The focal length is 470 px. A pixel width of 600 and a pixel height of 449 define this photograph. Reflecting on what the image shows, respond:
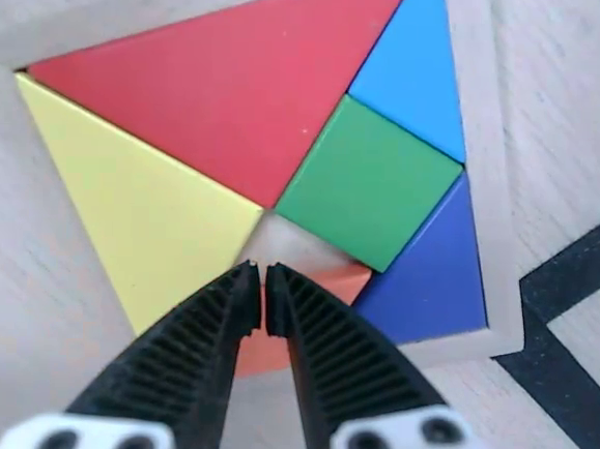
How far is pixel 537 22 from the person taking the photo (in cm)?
11.4

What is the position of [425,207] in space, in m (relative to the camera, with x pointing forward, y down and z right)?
(0.123, -0.004, 0.033)

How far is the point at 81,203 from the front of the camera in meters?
0.12

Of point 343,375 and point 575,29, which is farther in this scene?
point 575,29

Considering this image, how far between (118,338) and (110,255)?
32 mm

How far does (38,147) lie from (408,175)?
9.7cm

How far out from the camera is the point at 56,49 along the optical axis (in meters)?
0.11

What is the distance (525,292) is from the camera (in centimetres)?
14.2

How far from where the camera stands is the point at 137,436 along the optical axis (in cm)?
7.4

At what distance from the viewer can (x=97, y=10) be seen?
4.40 inches

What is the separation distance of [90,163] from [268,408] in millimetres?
96

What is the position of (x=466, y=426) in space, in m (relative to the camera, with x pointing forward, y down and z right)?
(0.077, 0.033, 0.027)

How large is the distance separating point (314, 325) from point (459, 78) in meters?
0.07

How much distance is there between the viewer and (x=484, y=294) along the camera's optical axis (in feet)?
0.44

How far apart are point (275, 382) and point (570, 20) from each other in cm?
13.0

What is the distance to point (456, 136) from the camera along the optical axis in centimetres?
11.7

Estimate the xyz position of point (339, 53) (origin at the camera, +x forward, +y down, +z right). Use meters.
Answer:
(0.110, -0.040, 0.009)

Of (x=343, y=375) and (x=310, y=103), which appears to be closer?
(x=343, y=375)

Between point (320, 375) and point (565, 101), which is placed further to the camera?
point (565, 101)

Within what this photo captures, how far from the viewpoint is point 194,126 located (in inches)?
4.60

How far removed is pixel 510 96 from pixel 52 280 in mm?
138
